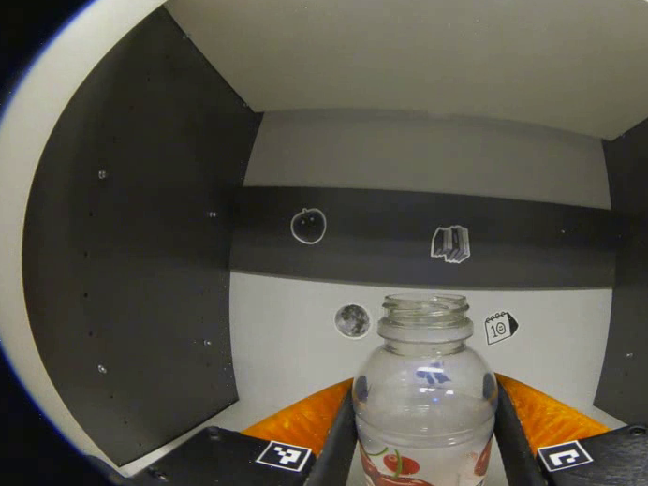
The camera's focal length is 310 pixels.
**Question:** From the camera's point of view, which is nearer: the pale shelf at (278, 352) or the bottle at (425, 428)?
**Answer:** The bottle.

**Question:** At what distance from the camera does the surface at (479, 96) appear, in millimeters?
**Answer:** ~247 millimeters.

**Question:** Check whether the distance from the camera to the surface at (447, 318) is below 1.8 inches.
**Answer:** Nope.

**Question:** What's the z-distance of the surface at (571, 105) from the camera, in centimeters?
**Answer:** ~20.5 centimeters.

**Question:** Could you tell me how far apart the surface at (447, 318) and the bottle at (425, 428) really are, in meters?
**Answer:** ~0.049 meters.

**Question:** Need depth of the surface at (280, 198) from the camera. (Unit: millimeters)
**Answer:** ~339 millimeters.

